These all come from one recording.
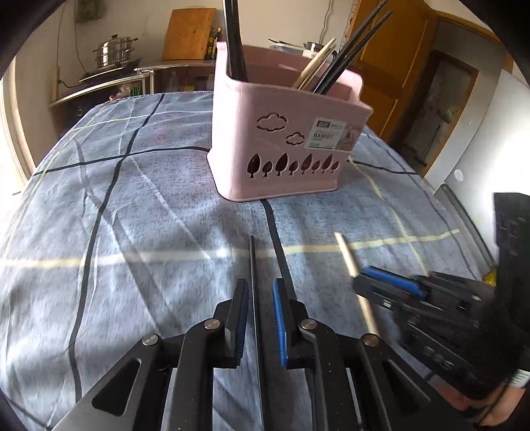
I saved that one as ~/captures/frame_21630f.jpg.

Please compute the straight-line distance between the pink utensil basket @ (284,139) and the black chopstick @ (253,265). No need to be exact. Taking depth into account, the pink utensil basket @ (284,139) and the black chopstick @ (253,265) are 11 cm apart.
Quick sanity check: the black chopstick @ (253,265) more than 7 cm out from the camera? yep
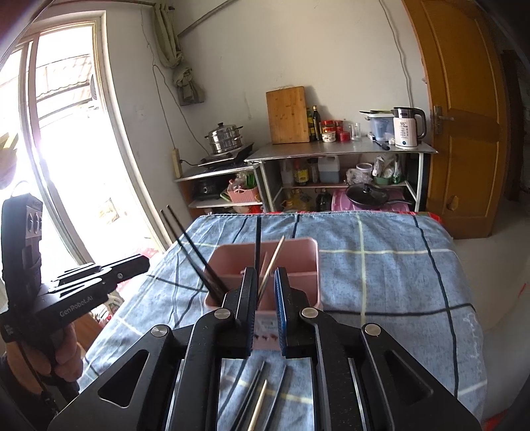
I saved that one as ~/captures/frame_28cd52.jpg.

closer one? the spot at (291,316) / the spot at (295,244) Comparing the spot at (291,316) and the spot at (295,244), the smaller distance from the camera belongs to the spot at (291,316).
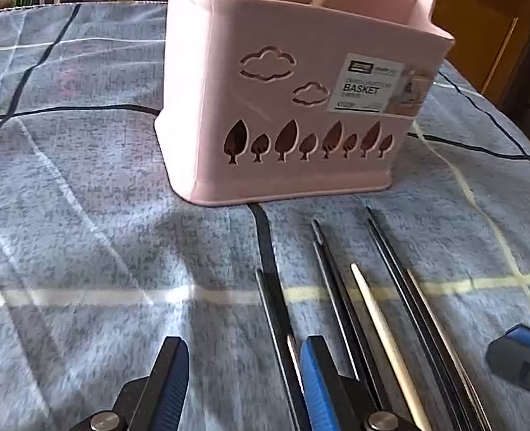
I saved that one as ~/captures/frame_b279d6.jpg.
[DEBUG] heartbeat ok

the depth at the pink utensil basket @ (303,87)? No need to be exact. The pink utensil basket @ (303,87) is at a depth of 18 cm.
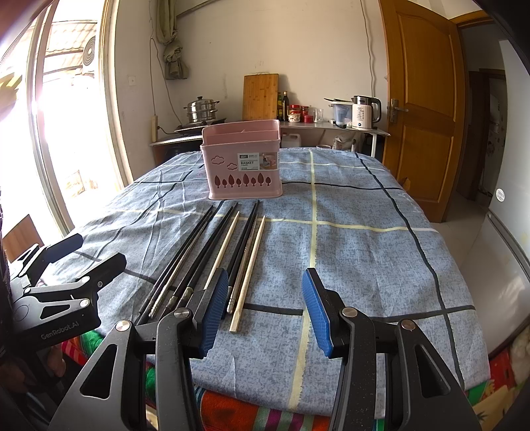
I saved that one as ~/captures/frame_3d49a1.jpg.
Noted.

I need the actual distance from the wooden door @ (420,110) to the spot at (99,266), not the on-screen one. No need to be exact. The actual distance between the wooden door @ (420,110) and the spot at (99,266) is close to 177 cm.
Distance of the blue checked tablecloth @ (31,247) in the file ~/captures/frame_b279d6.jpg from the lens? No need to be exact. Looking through the camera, the blue checked tablecloth @ (31,247) in the file ~/captures/frame_b279d6.jpg is about 16 cm away.
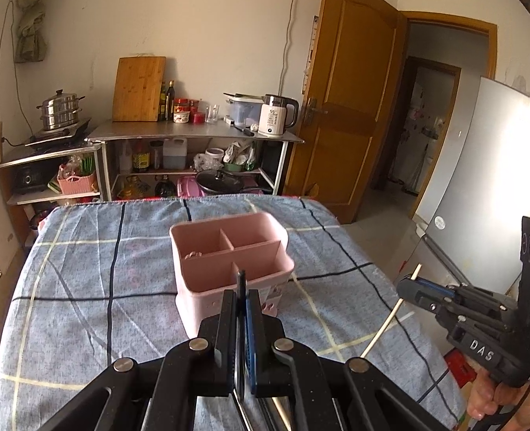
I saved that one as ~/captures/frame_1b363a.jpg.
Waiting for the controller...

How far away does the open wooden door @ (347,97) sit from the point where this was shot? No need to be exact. Along the camera's viewing axis, the open wooden door @ (347,97) is 142 cm out.
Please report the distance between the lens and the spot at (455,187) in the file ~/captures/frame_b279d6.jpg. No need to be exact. The spot at (455,187) in the file ~/captures/frame_b279d6.jpg sits 27 cm from the camera.
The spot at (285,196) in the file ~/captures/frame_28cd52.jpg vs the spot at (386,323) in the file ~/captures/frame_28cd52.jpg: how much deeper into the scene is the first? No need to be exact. How much farther the spot at (285,196) in the file ~/captures/frame_28cd52.jpg is than the spot at (386,323) in the file ~/captures/frame_28cd52.jpg from the camera: 142 cm.
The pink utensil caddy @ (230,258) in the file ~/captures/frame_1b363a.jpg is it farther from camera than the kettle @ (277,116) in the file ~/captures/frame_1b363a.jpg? nope
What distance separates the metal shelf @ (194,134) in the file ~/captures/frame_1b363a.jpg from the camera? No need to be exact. The metal shelf @ (194,134) in the file ~/captures/frame_1b363a.jpg sits 117 cm from the camera.
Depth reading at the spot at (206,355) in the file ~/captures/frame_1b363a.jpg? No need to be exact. The camera depth at the spot at (206,355) in the file ~/captures/frame_1b363a.jpg is 7 cm.
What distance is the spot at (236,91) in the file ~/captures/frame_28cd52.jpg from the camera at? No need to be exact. The depth of the spot at (236,91) in the file ~/captures/frame_28cd52.jpg is 144 cm.
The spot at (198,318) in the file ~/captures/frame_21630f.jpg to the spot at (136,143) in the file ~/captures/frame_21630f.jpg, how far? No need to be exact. Measured in 3D, the distance from the spot at (198,318) in the file ~/captures/frame_21630f.jpg to the spot at (136,143) in the file ~/captures/frame_21630f.jpg is 24 cm.
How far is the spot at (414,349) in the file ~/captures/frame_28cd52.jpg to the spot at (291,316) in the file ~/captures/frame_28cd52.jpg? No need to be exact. The spot at (414,349) in the file ~/captures/frame_28cd52.jpg and the spot at (291,316) in the file ~/captures/frame_28cd52.jpg are 28 cm apart.
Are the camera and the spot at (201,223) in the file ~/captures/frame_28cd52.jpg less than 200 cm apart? yep
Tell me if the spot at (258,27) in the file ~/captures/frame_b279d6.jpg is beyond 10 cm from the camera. yep
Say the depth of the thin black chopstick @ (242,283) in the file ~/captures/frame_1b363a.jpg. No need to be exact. Measured from the camera, the thin black chopstick @ (242,283) in the file ~/captures/frame_1b363a.jpg is 12 cm away.
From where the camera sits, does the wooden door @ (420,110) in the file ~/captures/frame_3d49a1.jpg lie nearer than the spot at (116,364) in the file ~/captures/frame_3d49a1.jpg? nope
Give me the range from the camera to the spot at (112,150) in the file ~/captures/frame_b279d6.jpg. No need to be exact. The spot at (112,150) in the file ~/captures/frame_b279d6.jpg has a depth from the camera of 22 cm.
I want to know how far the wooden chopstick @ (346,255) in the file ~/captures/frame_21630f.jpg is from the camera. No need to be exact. The distance from the camera to the wooden chopstick @ (346,255) in the file ~/captures/frame_21630f.jpg is 18 cm.
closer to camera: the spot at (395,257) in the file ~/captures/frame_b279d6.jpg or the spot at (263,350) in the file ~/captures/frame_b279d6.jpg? Of the spot at (395,257) in the file ~/captures/frame_b279d6.jpg and the spot at (263,350) in the file ~/captures/frame_b279d6.jpg, the lower depth value goes to the spot at (263,350) in the file ~/captures/frame_b279d6.jpg.
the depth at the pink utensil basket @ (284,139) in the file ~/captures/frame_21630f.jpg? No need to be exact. By my estimate, the pink utensil basket @ (284,139) in the file ~/captures/frame_21630f.jpg is 16 cm from the camera.
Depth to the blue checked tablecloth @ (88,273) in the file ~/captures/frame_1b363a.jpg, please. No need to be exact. The blue checked tablecloth @ (88,273) in the file ~/captures/frame_1b363a.jpg sits 34 cm from the camera.
